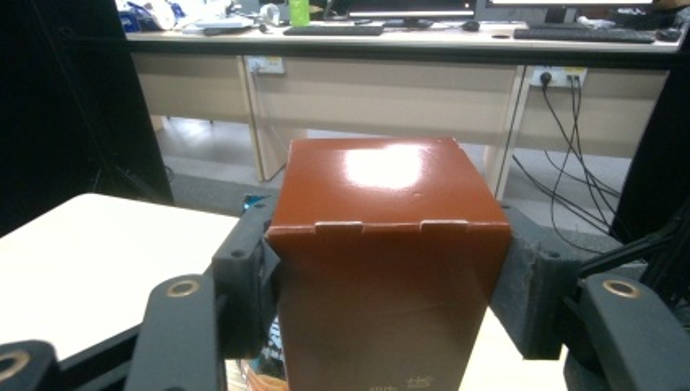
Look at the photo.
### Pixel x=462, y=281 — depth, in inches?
3.3

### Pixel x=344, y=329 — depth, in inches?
3.6

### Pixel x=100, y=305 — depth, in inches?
16.8

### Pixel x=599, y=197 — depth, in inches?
67.3

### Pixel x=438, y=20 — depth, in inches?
64.9

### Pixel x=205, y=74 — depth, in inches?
65.1

